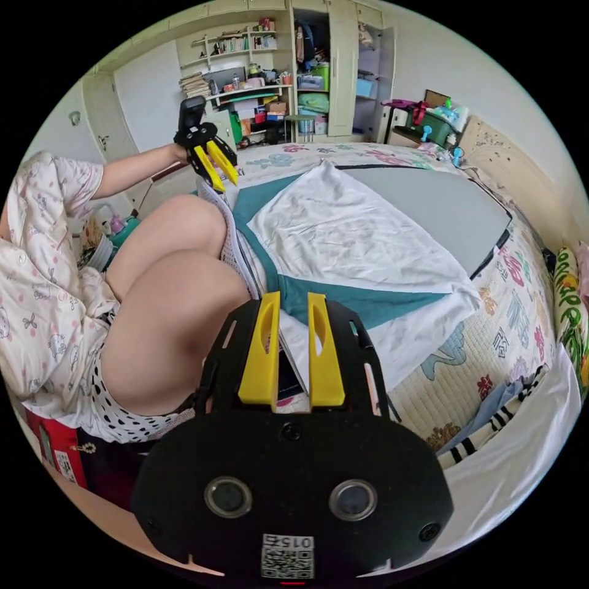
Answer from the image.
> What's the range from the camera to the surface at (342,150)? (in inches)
21.9
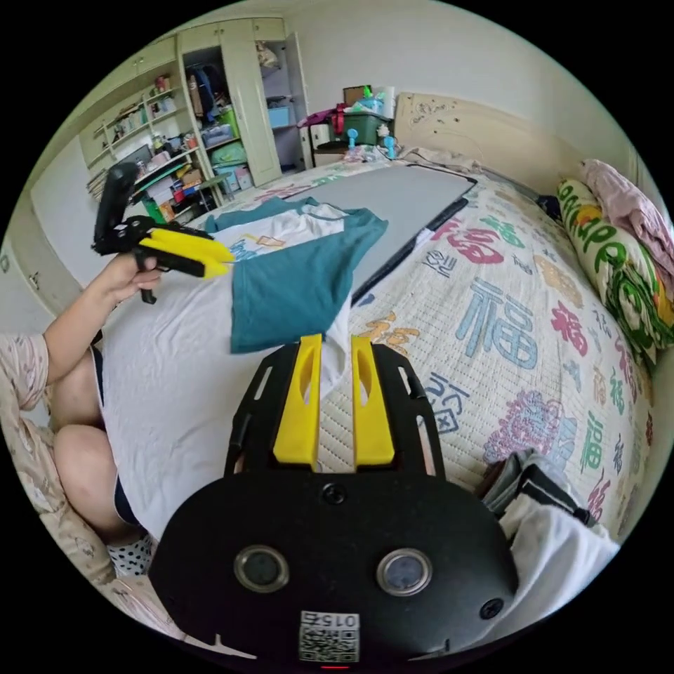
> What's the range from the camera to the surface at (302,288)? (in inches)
10.5
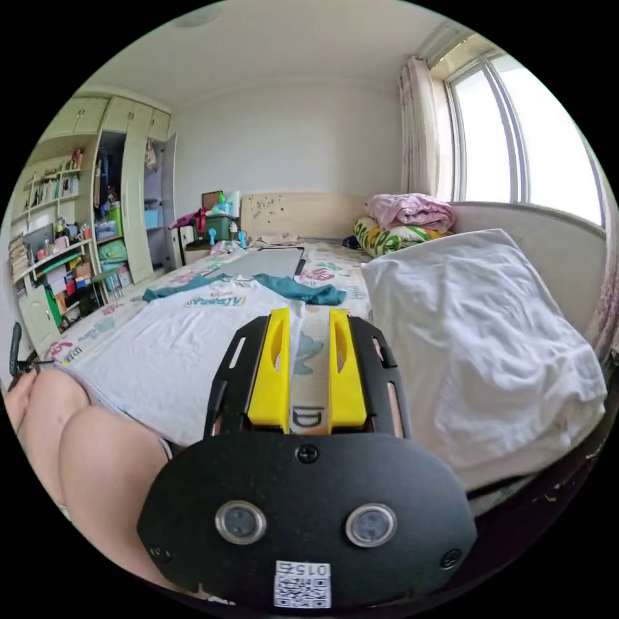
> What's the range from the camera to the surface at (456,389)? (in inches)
4.3
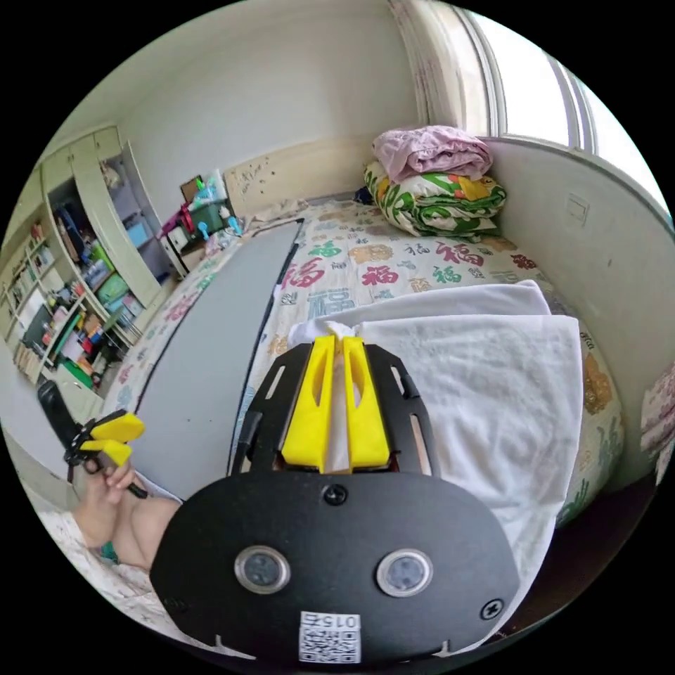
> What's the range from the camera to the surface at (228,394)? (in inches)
16.7
